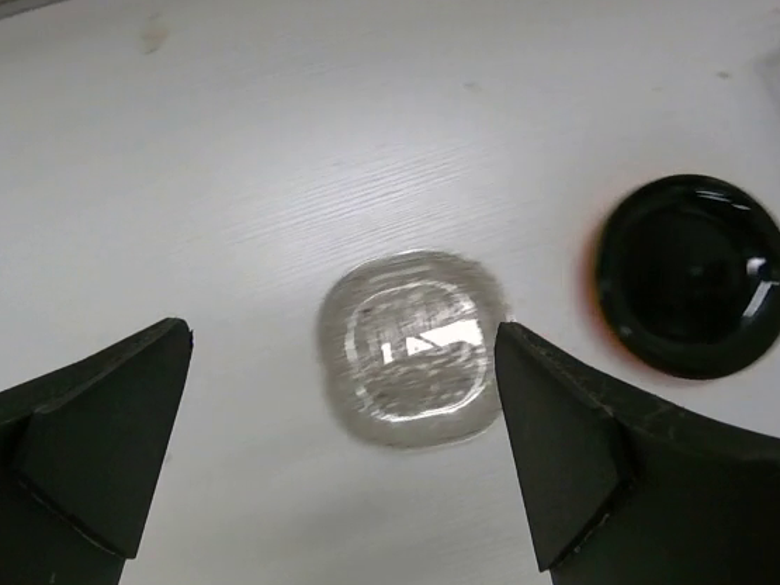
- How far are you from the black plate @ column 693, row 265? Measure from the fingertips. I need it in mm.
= 364
